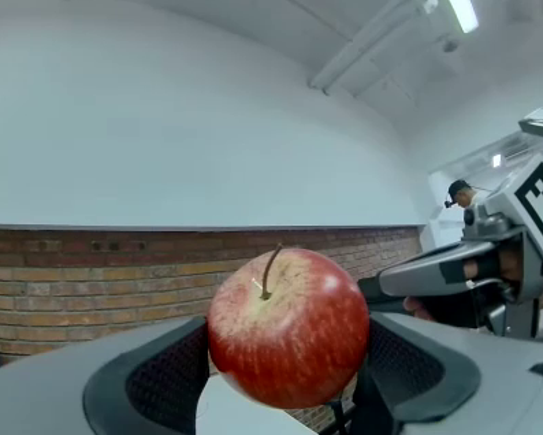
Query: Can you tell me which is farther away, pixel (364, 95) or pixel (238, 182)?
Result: pixel (364, 95)
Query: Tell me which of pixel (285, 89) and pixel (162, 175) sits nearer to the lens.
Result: pixel (162, 175)
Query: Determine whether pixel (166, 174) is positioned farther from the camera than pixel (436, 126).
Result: no
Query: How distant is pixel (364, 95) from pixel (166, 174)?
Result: about 8.3 feet
